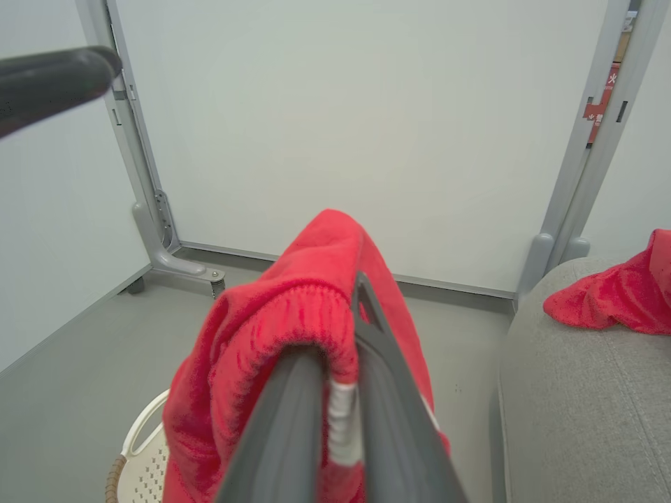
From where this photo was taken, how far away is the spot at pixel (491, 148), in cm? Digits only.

66

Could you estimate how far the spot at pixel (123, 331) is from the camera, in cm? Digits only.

82

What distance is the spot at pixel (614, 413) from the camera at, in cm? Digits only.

28

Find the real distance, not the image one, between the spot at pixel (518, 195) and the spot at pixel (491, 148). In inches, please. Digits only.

4

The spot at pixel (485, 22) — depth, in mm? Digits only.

572

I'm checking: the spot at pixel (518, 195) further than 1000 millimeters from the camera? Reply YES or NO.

NO

